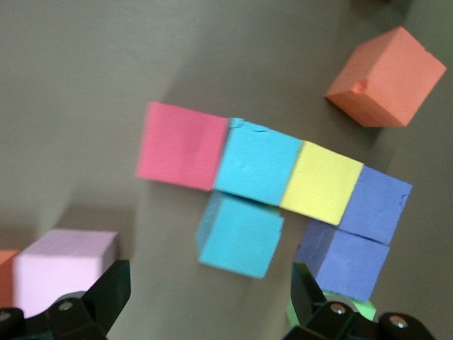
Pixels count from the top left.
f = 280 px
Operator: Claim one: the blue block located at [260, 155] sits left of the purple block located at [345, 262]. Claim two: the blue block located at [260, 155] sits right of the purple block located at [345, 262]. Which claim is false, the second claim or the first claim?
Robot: the second claim
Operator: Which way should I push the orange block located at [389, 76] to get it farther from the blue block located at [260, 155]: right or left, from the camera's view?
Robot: right
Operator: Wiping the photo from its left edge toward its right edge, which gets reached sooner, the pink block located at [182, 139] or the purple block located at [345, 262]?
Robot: the pink block
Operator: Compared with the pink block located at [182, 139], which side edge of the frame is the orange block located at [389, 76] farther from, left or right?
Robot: left
